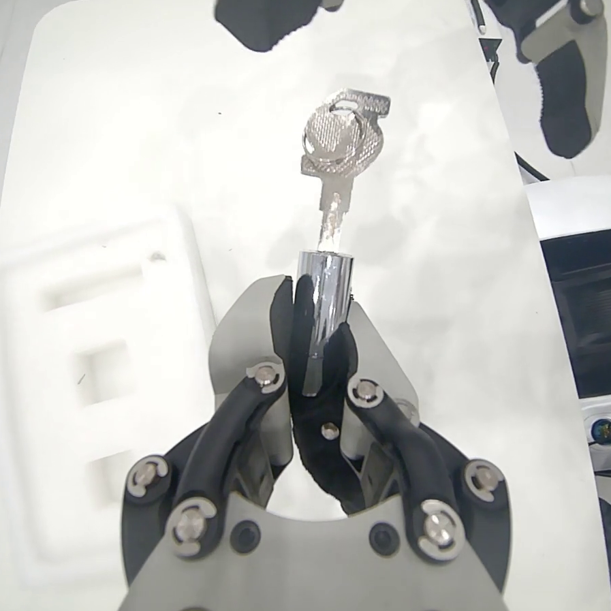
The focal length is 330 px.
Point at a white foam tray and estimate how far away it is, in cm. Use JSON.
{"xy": [98, 325], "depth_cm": 29.7}
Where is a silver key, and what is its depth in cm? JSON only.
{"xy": [343, 138], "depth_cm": 10.2}
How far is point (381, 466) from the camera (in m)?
0.076
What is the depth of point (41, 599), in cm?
26.4
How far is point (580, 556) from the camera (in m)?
0.287
